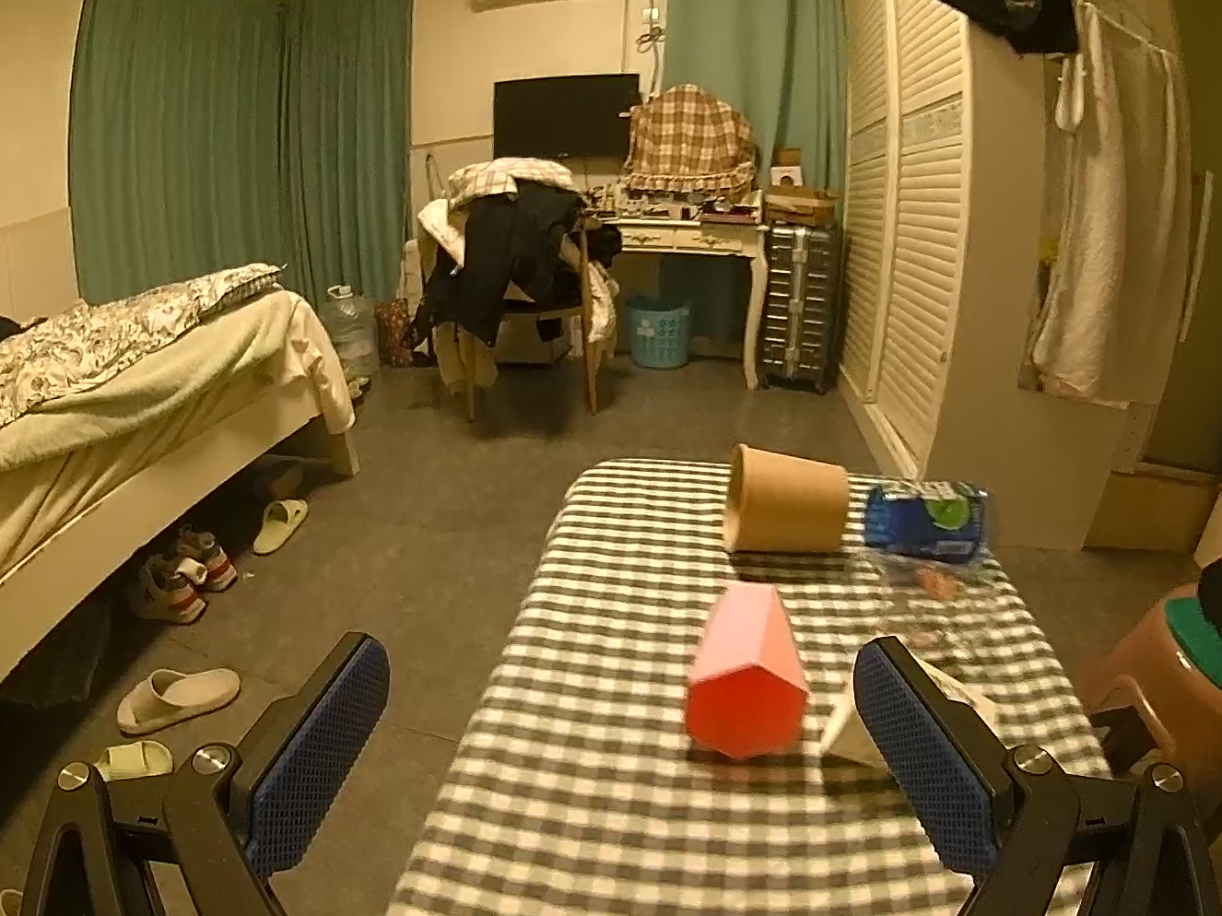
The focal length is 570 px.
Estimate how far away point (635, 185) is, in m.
2.30
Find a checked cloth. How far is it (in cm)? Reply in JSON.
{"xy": [603, 880], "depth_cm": 21.2}
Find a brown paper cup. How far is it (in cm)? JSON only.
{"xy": [787, 506], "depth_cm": 41.5}
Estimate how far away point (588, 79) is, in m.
2.23
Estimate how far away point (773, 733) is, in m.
0.26
